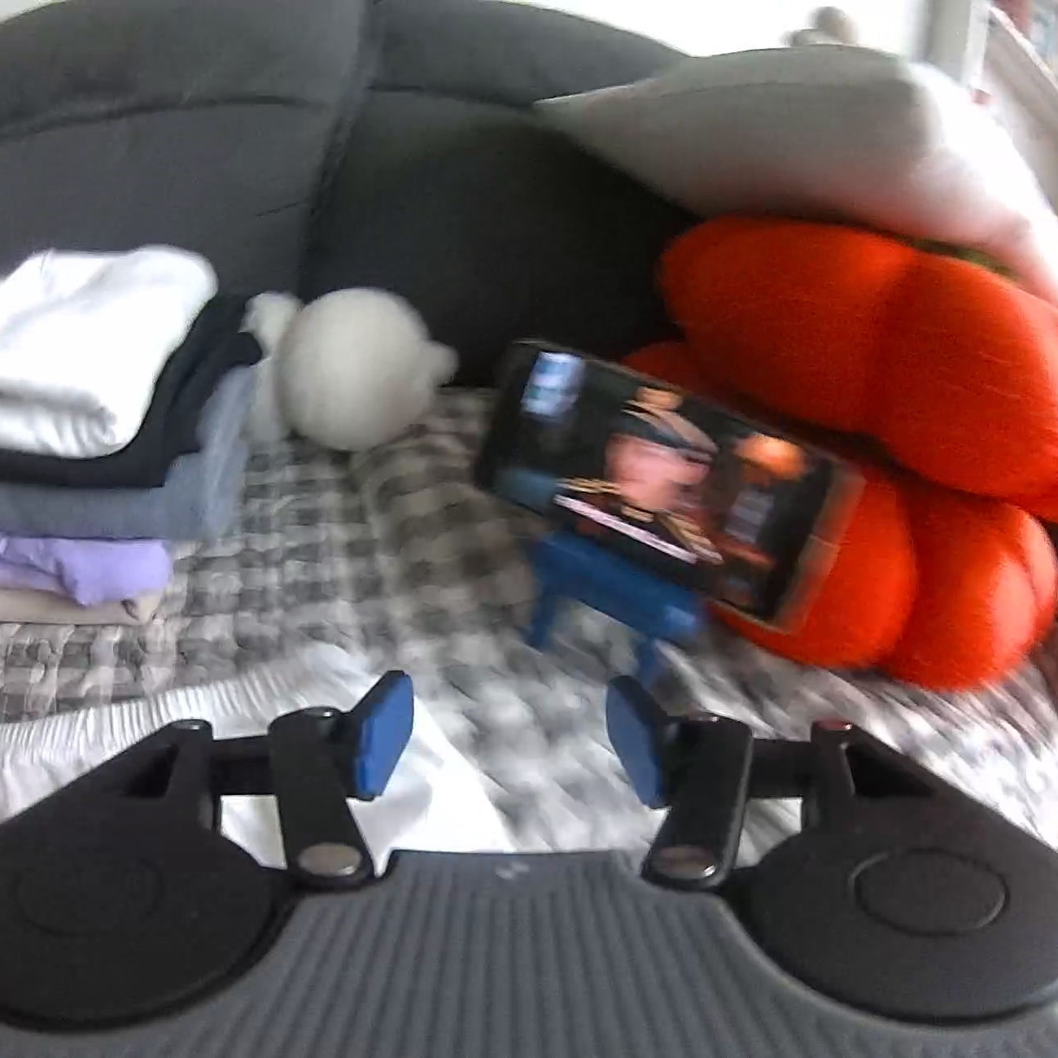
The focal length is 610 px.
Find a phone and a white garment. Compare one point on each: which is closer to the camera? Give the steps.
Phone: pixel (718, 501), depth ≈ 25.1 cm
White garment: pixel (49, 358), depth ≈ 21.1 cm
Compare the depths: 21.1 < 25.1
Closer: white garment
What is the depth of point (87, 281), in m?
0.291
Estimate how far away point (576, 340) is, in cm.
51.1
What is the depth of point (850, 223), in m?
0.267
